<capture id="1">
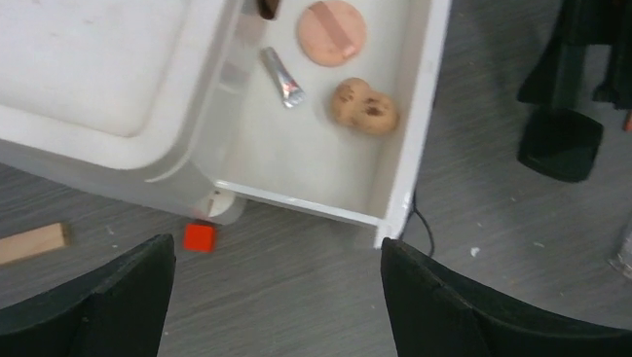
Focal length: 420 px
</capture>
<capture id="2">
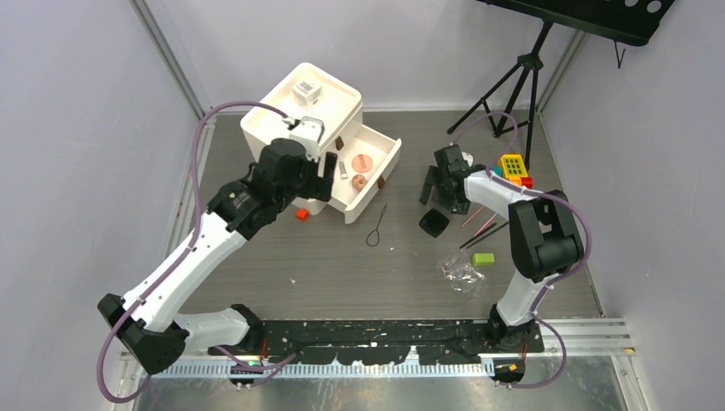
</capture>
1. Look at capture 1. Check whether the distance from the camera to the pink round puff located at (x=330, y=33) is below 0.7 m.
Yep
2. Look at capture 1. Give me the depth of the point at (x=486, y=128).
Around 0.457 m
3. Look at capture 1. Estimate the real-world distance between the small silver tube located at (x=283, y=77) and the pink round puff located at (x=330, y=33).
Around 0.055 m
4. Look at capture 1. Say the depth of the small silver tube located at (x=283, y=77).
Around 0.357 m
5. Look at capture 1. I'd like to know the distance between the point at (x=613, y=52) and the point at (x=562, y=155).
Around 0.116 m
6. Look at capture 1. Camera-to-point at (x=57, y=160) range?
Around 0.192 m
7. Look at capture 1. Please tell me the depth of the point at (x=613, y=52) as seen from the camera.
Around 0.347 m
